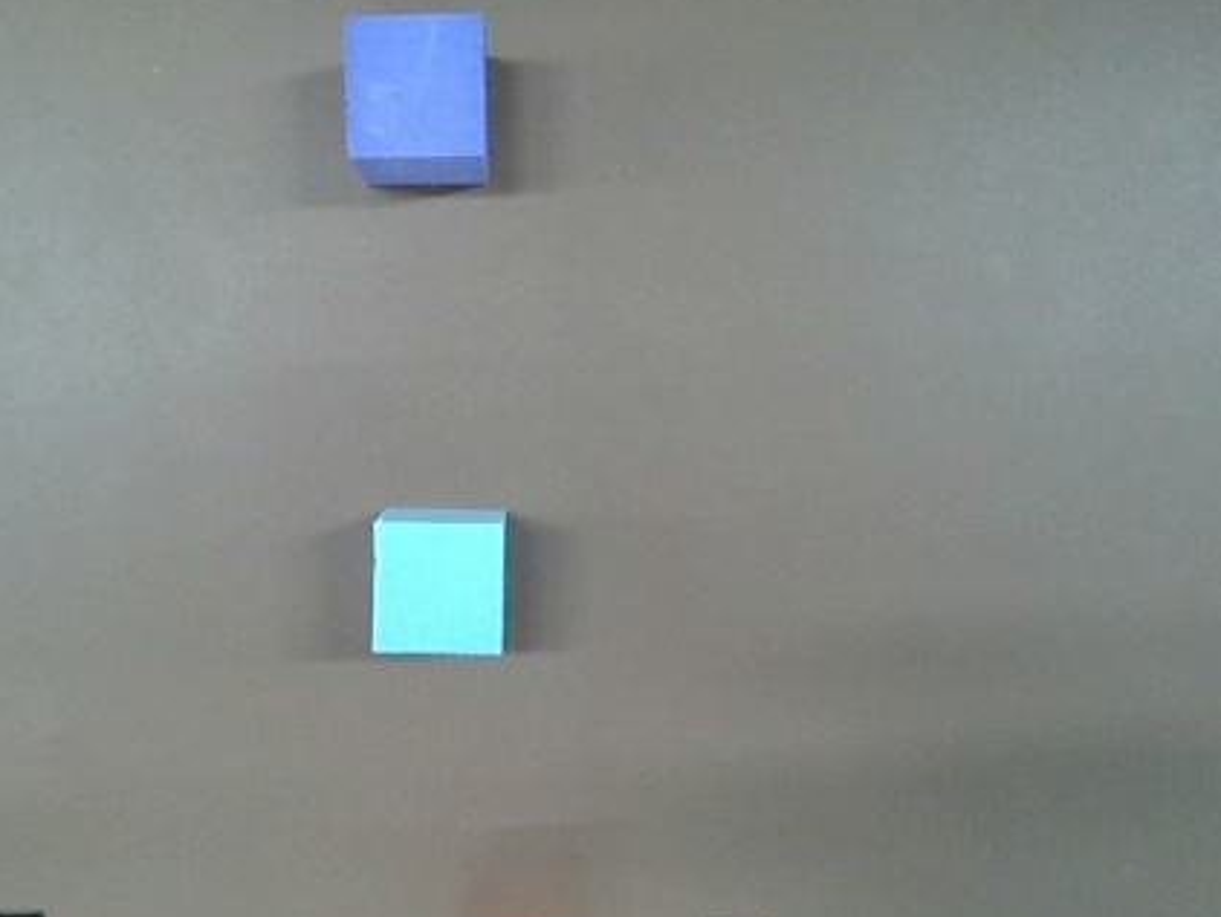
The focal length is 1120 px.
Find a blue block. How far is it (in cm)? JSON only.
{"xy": [412, 65], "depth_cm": 47.8}
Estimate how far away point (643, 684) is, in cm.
56.7
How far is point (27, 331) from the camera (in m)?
0.56
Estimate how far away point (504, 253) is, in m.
0.55
